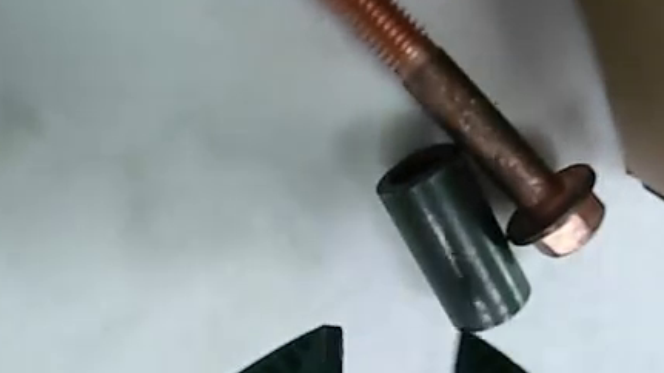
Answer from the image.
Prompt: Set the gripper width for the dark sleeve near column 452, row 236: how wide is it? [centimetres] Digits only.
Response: 1.7

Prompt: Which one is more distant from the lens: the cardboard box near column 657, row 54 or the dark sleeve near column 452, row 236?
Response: dark sleeve

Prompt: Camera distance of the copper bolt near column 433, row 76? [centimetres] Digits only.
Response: 12.5

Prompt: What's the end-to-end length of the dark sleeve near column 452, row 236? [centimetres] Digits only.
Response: 3.8

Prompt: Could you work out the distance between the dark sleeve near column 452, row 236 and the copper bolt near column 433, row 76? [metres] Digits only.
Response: 0.029

